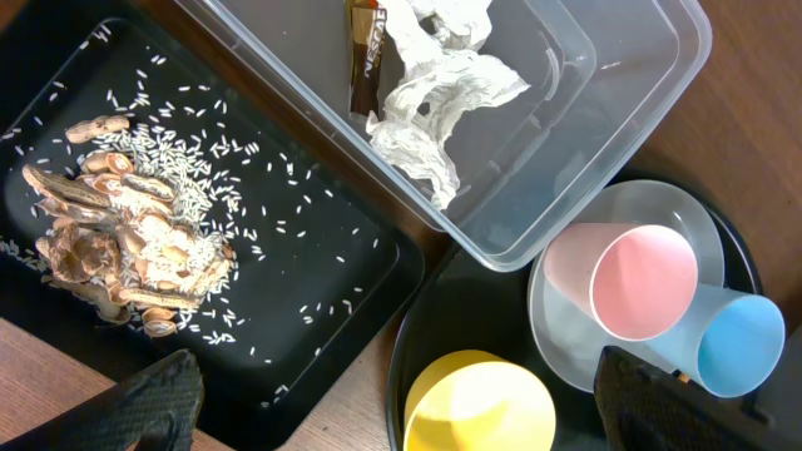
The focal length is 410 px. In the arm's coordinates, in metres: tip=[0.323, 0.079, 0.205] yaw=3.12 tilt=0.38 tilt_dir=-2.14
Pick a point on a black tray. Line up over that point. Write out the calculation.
Black tray: at (298, 277)
Going straight down, the gripper lands at: (342, 234)
Offset right in the image ≈ -0.033 m
Offset up in the image ≈ -0.032 m
Image right, in the arm's axes = (cos(yaw), sin(yaw)) = (cos(3.12), sin(3.12)) = (-1.000, 0.022)
Image up, in the arm's axes = (-sin(yaw), cos(yaw)) = (-0.022, -1.000)
Move = offset right × image right + offset up × image up = -0.033 × (-1.000, 0.022) + (-0.032) × (-0.022, -1.000) = (0.034, 0.031) m
Target = tip + move = (0.323, 0.079) + (0.034, 0.031) = (0.357, 0.110) m
Distance to move = √(0.034² + 0.031²) = 0.046 m
Lined up to begin with (within 0.02 m)? 0.046 ≥ 0.02, so no
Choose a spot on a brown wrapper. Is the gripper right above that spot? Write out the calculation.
Brown wrapper: at (364, 98)
Going straight down, the gripper lands at: (342, 234)
Offset right in the image ≈ 0.010 m
Offset up in the image ≈ 0.092 m
Image right, in the arm's axes = (cos(yaw), sin(yaw)) = (cos(3.12), sin(3.12)) = (-1.000, 0.022)
Image up, in the arm's axes = (-sin(yaw), cos(yaw)) = (-0.022, -1.000)
Move = offset right × image right + offset up × image up = 0.010 × (-1.000, 0.022) + 0.092 × (-0.022, -1.000) = (-0.012, -0.092) m
Target = tip + move = (0.323, 0.079) + (-0.012, -0.092) = (0.311, -0.013) m
Distance to move = √((-0.012)² + (-0.092)²) = 0.093 m
Lined up (within 0.02 m)? 0.093 ≥ 0.02, so no
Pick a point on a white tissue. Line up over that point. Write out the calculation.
White tissue: at (458, 80)
Going straight down, the gripper lands at: (342, 234)
Offset right in the image ≈ 0.080 m
Offset up in the image ≈ 0.112 m
Image right, in the arm's axes = (cos(yaw), sin(yaw)) = (cos(3.12), sin(3.12)) = (-1.000, 0.022)
Image up, in the arm's axes = (-sin(yaw), cos(yaw)) = (-0.022, -1.000)
Move = offset right × image right + offset up × image up = 0.080 × (-1.000, 0.022) + 0.112 × (-0.022, -1.000) = (-0.082, -0.110) m
Target = tip + move = (0.323, 0.079) + (-0.082, -0.110) = (0.241, -0.031) m
Distance to move = √((-0.082)² + (-0.110)²) = 0.137 m
Lined up to begin with (within 0.02 m)? 0.137 ≥ 0.02, so no
